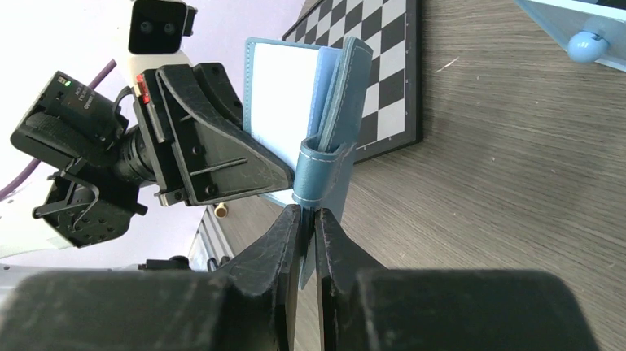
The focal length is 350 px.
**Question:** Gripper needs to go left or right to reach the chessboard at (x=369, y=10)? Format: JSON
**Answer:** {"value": "right"}

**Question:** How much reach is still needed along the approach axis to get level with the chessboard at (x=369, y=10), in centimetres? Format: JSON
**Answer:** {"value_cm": 35.7}

